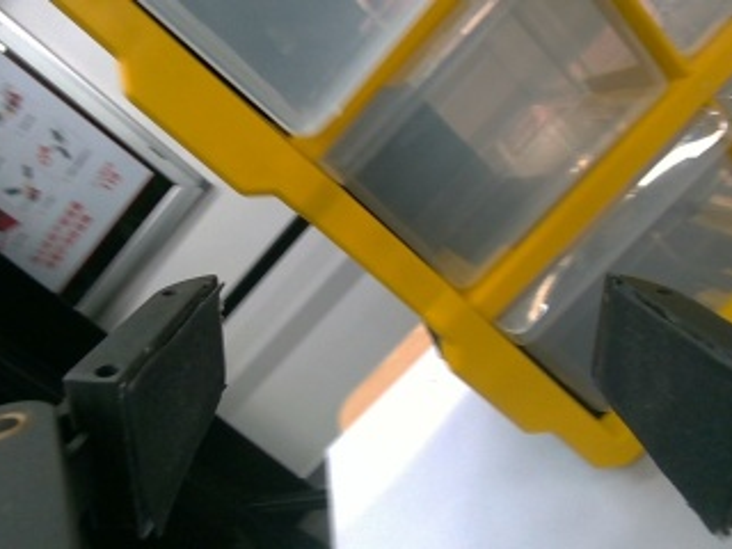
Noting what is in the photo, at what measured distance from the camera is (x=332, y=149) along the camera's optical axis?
0.18 meters

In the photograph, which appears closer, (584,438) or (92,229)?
(584,438)

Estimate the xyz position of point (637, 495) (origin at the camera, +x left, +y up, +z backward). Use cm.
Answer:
(-12.3, -10.0, -22.7)

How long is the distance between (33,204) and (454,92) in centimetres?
137.9

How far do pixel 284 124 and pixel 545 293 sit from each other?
121 millimetres

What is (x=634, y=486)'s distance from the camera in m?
0.23

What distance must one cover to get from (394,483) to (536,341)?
201 mm

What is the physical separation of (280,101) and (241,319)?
4.367 feet

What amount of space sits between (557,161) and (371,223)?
79mm

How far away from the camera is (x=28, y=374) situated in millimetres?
1076

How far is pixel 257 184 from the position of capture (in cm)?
17.2

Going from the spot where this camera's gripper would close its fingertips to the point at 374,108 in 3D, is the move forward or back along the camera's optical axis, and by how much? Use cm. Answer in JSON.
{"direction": "forward", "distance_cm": 6.2}

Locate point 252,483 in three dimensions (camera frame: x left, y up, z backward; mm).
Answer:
(321, -591, -1391)

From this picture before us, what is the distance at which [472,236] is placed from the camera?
20.2cm

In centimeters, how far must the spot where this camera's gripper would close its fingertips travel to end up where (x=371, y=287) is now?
136.3

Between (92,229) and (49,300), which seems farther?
(92,229)

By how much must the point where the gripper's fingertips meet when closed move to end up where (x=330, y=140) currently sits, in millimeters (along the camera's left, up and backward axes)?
(20, 55, -63)

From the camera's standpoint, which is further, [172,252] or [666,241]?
[172,252]

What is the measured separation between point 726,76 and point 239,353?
1.42 metres

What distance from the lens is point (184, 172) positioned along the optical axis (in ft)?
4.19

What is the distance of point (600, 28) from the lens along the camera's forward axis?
0.611 feet

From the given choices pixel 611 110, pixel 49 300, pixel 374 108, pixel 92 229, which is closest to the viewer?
pixel 374 108

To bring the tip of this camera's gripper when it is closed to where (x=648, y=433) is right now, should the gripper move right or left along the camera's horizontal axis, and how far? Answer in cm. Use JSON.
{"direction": "right", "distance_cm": 4.0}

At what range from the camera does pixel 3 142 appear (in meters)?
1.19

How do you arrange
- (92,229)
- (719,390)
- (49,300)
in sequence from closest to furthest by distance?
(719,390)
(49,300)
(92,229)

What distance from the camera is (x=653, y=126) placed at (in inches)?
7.62

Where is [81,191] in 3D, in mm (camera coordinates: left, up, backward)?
(728, 214, -1246)
